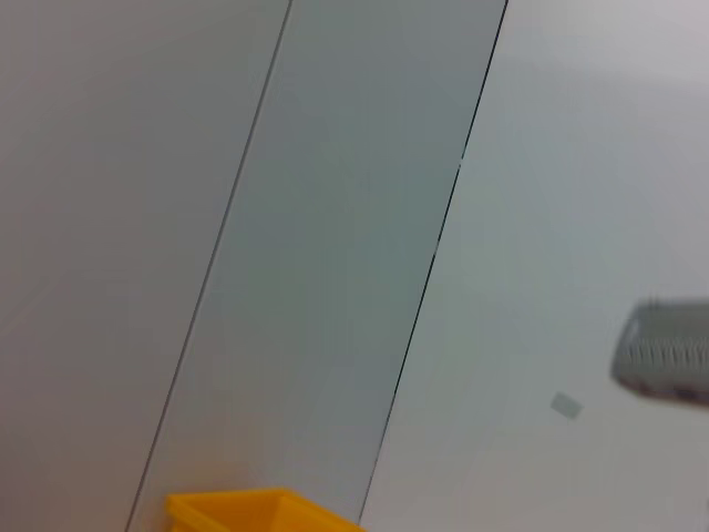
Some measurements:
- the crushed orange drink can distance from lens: no crushed orange drink can in view
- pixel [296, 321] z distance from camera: 607 mm
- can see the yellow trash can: yes
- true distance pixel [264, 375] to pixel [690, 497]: 440 mm
